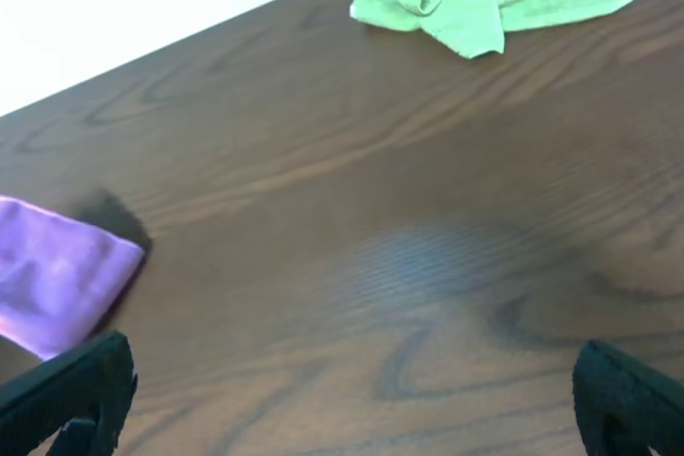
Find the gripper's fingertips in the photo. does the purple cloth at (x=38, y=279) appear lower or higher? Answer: Higher
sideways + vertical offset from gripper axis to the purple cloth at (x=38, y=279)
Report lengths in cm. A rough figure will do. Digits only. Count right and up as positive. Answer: (-29, -16)
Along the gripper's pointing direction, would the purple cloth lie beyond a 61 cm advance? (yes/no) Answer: No
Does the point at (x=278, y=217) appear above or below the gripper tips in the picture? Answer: Above
